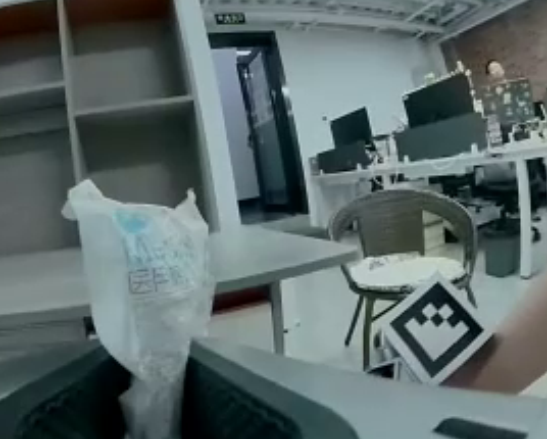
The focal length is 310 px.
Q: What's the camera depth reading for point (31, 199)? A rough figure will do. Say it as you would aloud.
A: fifty-four centimetres
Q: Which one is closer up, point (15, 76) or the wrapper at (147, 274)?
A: the wrapper at (147, 274)
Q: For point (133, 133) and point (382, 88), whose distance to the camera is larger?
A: point (382, 88)
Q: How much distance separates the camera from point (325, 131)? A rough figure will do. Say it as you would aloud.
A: three hundred ninety-two centimetres
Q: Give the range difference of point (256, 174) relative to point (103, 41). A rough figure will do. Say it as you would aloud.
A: three hundred seventy-four centimetres
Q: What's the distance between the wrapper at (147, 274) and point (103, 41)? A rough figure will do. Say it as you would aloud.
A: seventy-six centimetres
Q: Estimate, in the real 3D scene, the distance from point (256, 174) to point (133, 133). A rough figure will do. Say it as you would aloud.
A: three hundred seventy-one centimetres
